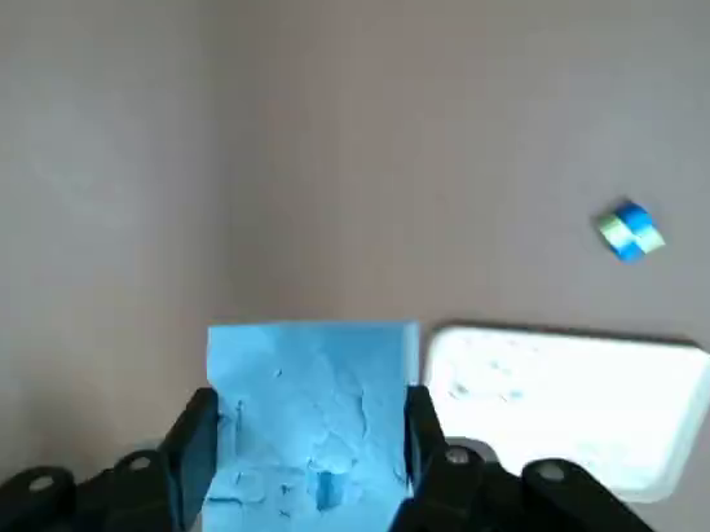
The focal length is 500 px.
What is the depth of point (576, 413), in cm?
57.3
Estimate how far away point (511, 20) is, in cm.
43.3
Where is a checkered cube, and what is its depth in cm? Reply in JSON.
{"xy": [627, 229], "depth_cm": 47.3}
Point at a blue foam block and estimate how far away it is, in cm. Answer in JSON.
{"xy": [311, 431], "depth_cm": 13.6}
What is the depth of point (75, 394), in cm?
63.0
